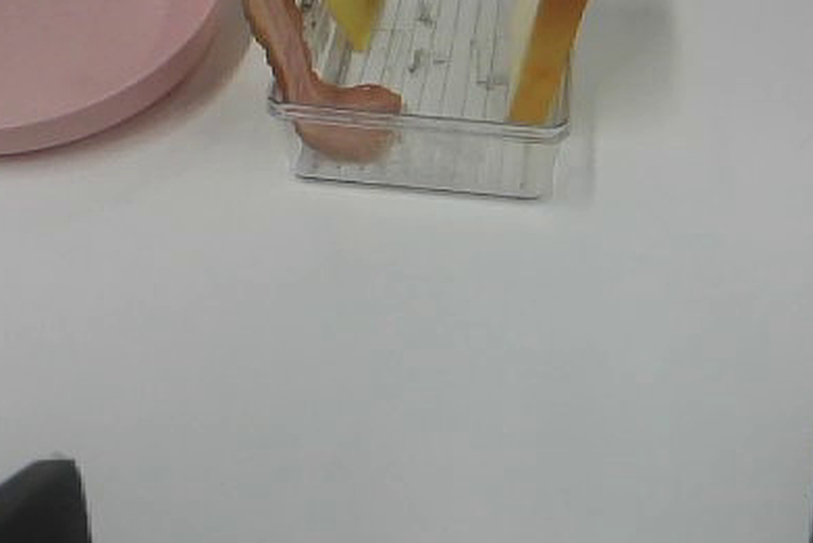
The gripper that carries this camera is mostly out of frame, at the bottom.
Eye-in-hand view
Input: How far apart are the fingertips and the bacon seen at (281,36)?
Output: The bacon seen at (281,36) lies roughly 36.3 centimetres from the fingertips.
